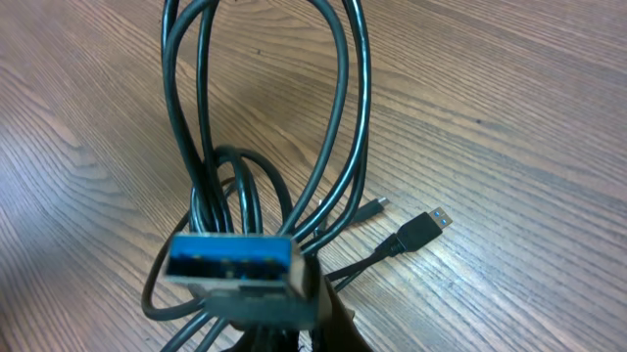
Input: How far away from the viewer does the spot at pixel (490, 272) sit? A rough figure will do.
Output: Roughly 24 centimeters.
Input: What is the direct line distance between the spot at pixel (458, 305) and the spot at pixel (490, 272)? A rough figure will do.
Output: Roughly 4 centimeters.
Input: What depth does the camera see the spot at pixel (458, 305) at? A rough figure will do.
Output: Roughly 24 centimeters.
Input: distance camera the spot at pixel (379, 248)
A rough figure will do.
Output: Roughly 27 centimeters.
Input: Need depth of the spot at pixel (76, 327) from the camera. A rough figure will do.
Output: Roughly 31 centimeters.
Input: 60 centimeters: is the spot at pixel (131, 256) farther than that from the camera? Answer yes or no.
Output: No.
